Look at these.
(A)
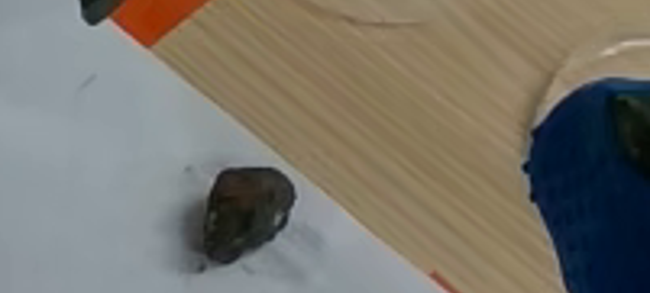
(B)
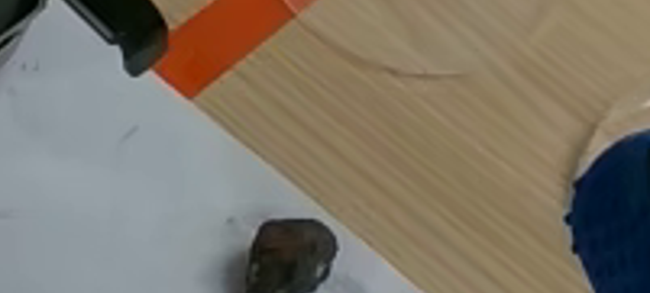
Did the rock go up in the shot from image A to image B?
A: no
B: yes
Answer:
A
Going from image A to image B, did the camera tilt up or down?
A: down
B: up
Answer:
B
